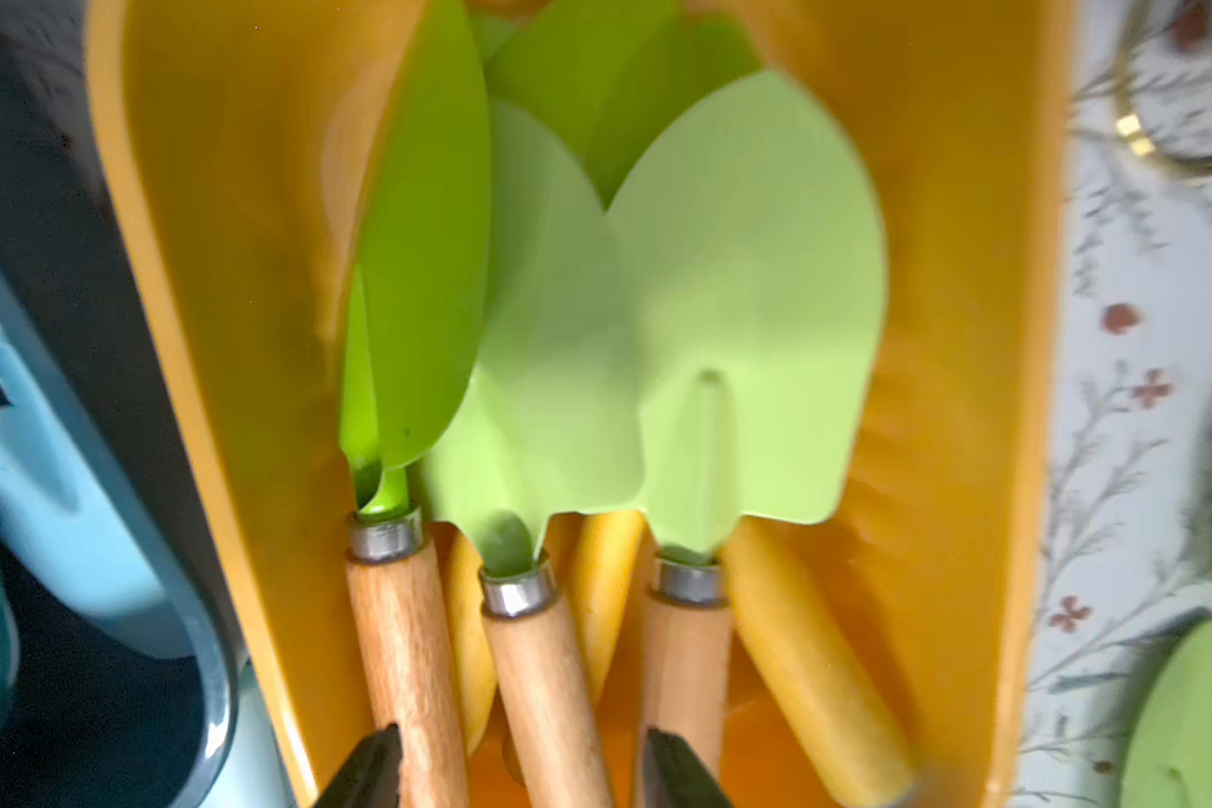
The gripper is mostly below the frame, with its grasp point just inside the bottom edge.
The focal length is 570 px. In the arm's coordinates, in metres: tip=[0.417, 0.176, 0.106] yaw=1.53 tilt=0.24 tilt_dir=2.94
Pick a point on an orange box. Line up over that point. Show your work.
Orange box: pixel (914, 574)
Where the gripper would land: (525, 632)
Offset right in the image ≈ 0.099 m
Offset up in the image ≈ 0.008 m
Image right, in the arm's axes = (cos(yaw), sin(yaw)) = (cos(1.53), sin(1.53)) = (0.041, 0.999)
Image up, in the arm's axes = (-sin(yaw), cos(yaw)) = (-0.999, 0.041)
Move = offset right · image right + offset up · image up = 0.099 · (0.041, 0.999) + 0.008 · (-0.999, 0.041) = (-0.004, 0.099) m
New position = tip + move = (0.417, 0.176) + (-0.004, 0.099) = (0.413, 0.275) m
Distance to move = √((-0.004)² + 0.099²) = 0.099 m
Already lined up (within 0.02 m)? 0.099 ≥ 0.02, so no
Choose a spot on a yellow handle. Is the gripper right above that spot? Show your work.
Yellow handle: pixel (835, 710)
Where the gripper would land: (525, 632)
Offset right in the image ≈ 0.080 m
Offset up in the image ≈ -0.026 m
Image right, in the arm's axes = (cos(yaw), sin(yaw)) = (cos(1.53), sin(1.53)) = (0.041, 0.999)
Image up, in the arm's axes = (-sin(yaw), cos(yaw)) = (-0.999, 0.041)
Move = offset right · image right + offset up · image up = 0.080 · (0.041, 0.999) + (-0.026) · (-0.999, 0.041) = (0.029, 0.079) m
New position = tip + move = (0.417, 0.176) + (0.029, 0.079) = (0.446, 0.255) m
Distance to move = √(0.029² + 0.079²) = 0.084 m
Lined up (within 0.02 m)? 0.084 ≥ 0.02, so no
